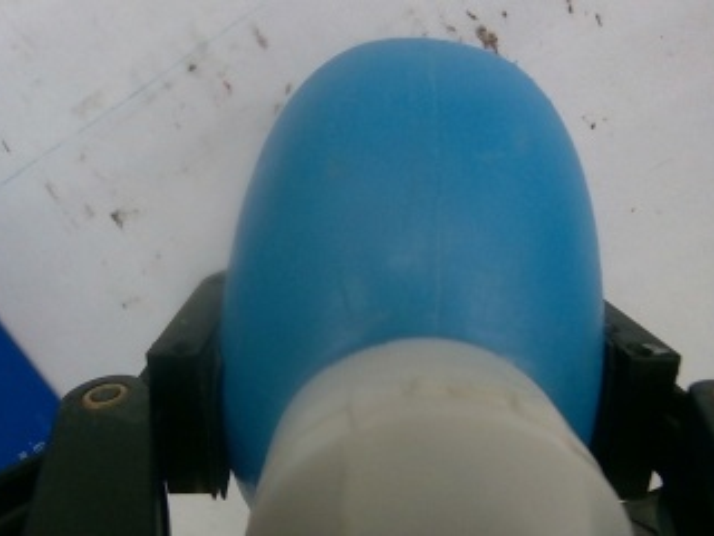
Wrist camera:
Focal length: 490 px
<question>the spot at pixel 1,170 further than 9 cm from cam</question>
<answer>Yep</answer>
<question>I'm checking: the spot at pixel 152,186 further than 9 cm from the camera?</question>
<answer>Yep</answer>
<question>Tell me the distance from the viewpoint to the spot at pixel 61,237. Answer in a sentence.</question>
<answer>The depth of the spot at pixel 61,237 is 22.3 cm.</answer>
<question>From the camera, how far is the spot at pixel 389,186? Answer in a sentence.</question>
<answer>Looking through the camera, the spot at pixel 389,186 is about 7.7 cm away.</answer>
